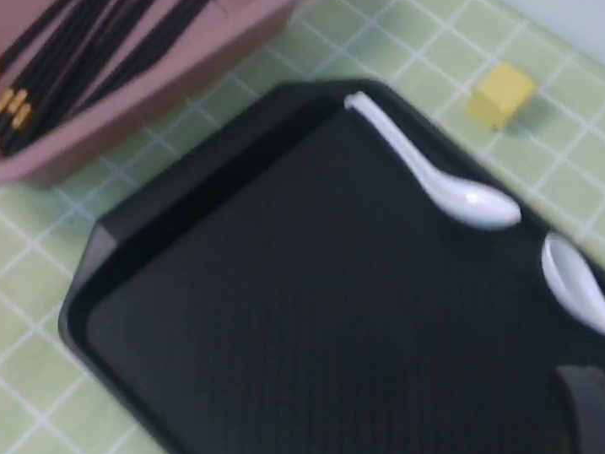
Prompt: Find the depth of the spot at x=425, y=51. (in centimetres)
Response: That's 60.7 cm.

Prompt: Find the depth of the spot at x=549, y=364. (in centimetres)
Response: That's 50.5 cm.

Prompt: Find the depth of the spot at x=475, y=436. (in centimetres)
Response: That's 48.5 cm.

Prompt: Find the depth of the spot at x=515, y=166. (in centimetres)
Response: That's 57.2 cm.

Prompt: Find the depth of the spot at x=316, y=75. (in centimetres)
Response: That's 59.5 cm.

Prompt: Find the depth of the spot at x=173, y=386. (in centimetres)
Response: That's 49.2 cm.

